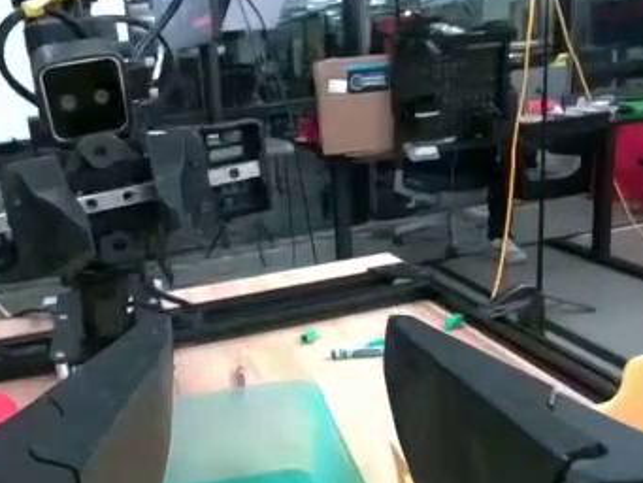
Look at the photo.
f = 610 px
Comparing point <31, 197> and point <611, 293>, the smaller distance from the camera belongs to point <31, 197>.
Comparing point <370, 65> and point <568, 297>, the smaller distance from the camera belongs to point <370, 65>.
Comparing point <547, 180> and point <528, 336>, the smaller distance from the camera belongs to point <528, 336>.
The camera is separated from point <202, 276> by three hundred twenty-nine centimetres.
